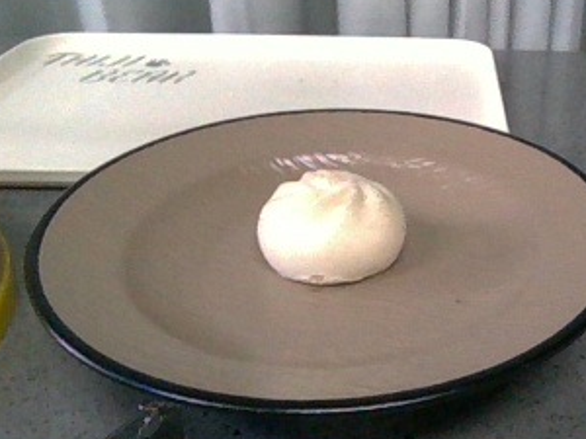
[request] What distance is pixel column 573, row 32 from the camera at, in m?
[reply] 0.660 m.
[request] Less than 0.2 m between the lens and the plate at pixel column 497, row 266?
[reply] no
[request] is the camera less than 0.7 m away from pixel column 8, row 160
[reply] yes
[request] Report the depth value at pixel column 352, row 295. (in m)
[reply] Roughly 0.306 m.
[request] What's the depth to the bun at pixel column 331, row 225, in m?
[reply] Close to 0.295 m.
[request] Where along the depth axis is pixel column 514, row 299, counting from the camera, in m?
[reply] Roughly 0.272 m.
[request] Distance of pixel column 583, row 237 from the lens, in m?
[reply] Roughly 0.288 m from the viewpoint.
